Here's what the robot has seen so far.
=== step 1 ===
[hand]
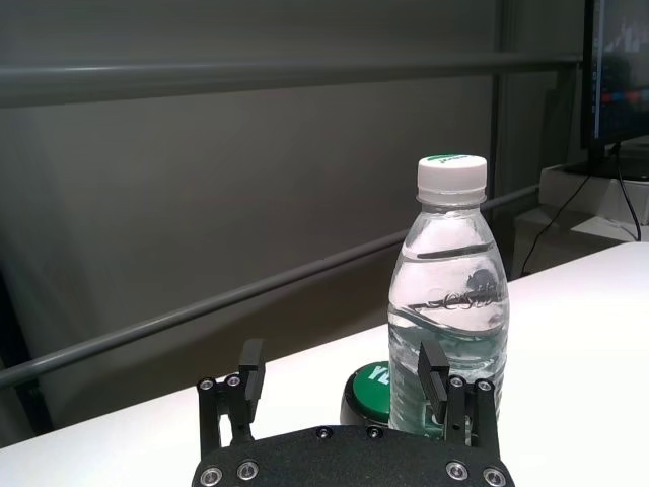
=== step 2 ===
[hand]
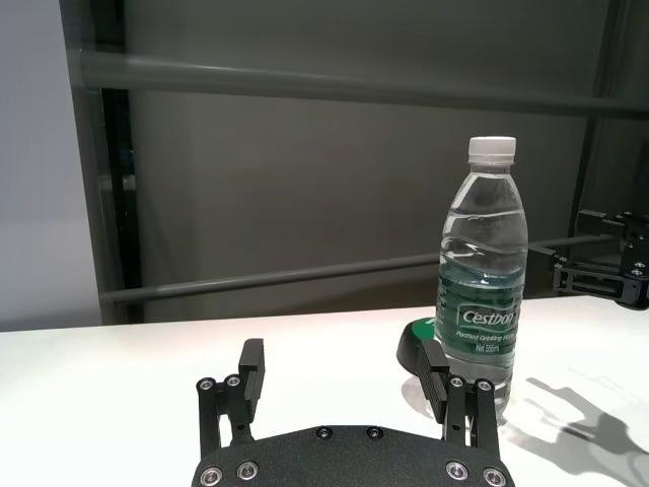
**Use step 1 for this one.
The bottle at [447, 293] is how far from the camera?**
18.8 cm

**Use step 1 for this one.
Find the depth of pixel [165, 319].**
60.7 cm

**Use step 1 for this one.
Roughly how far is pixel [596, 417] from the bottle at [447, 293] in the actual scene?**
24.3 cm

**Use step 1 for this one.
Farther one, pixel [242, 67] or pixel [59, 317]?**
pixel [59, 317]

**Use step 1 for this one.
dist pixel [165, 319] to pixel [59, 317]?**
24.4 cm

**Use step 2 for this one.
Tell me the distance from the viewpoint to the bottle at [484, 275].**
28.3 cm

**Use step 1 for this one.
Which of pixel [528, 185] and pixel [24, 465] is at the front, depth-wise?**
pixel [24, 465]

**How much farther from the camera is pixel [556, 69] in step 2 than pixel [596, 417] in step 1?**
76.8 cm

